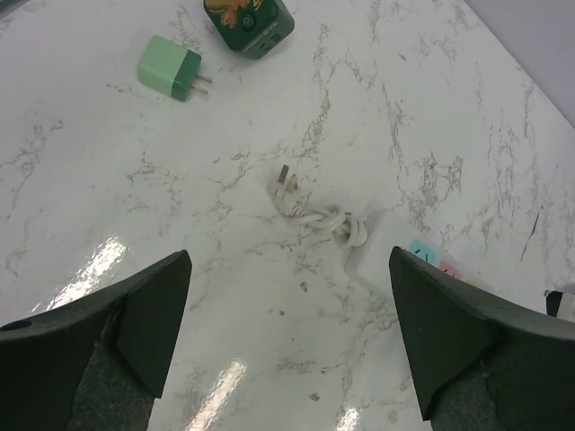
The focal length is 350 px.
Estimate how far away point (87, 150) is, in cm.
29.5
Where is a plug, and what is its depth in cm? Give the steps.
Location: (168, 67)
Endpoints: (164, 94), (187, 48)
Apparent span = √((187 − 164)² + (94 − 48)²) = 51 px
Actual span ≈ 4.6 cm
Distance from the camera = focal length × actual span ÷ apparent span = 350 × 4.6 ÷ 51 = 31.6 cm
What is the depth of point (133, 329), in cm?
9.7
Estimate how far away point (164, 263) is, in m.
0.127
